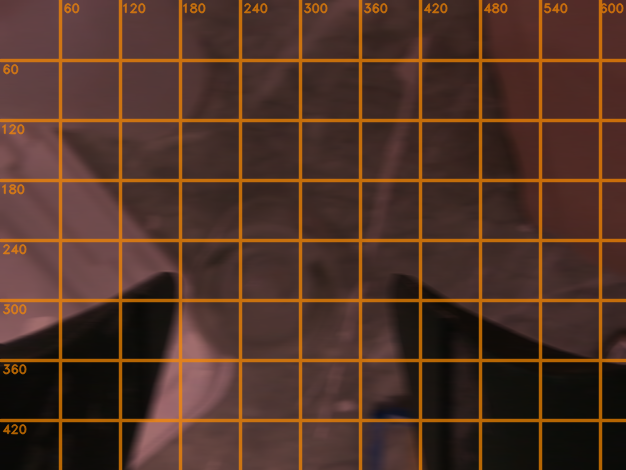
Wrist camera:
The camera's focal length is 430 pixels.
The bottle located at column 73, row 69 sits 9 centimetres from the gripper's fingertips.
